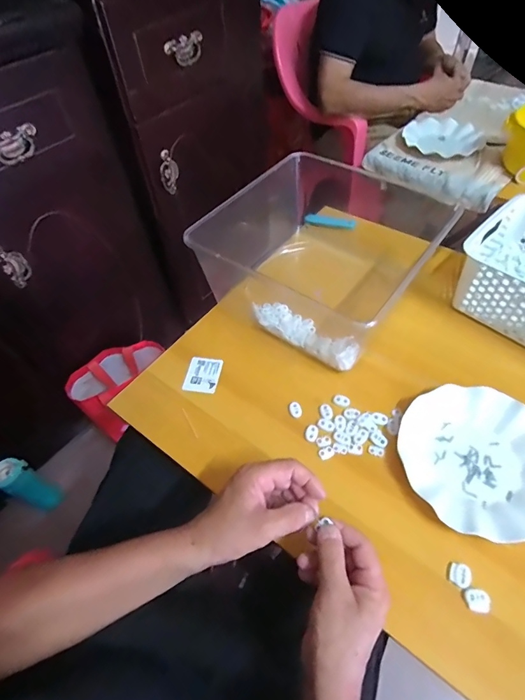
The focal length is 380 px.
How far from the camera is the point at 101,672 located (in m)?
0.366

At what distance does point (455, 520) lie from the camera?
408 millimetres

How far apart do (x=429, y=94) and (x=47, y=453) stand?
138.5 cm

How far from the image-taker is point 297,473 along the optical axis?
14.84 inches

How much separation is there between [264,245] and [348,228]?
0.565 ft

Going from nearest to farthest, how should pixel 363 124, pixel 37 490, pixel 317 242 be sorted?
pixel 317 242
pixel 37 490
pixel 363 124

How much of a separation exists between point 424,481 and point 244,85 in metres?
0.945

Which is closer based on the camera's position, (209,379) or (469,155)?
(209,379)

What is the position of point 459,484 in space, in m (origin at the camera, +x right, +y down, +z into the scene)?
(0.232, 0.158, 0.447)

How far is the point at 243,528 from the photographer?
34.3cm

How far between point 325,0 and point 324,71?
23.4 centimetres

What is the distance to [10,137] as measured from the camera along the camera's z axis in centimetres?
57.9

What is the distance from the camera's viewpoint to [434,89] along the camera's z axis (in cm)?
102.1

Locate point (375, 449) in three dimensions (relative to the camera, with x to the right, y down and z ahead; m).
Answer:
(0.143, 0.125, 0.481)

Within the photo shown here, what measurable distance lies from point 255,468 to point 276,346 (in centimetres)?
25.8

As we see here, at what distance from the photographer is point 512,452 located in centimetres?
46.3

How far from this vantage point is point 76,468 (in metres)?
1.022

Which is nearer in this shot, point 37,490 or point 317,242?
point 317,242

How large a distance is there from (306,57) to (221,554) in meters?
1.389

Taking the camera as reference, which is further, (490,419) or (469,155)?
(469,155)

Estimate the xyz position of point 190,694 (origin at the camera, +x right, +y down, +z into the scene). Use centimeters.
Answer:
(-7.2, 34.2, 37.7)

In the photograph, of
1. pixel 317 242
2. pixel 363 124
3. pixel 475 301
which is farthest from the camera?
pixel 363 124

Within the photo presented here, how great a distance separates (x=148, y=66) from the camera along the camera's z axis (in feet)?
2.201
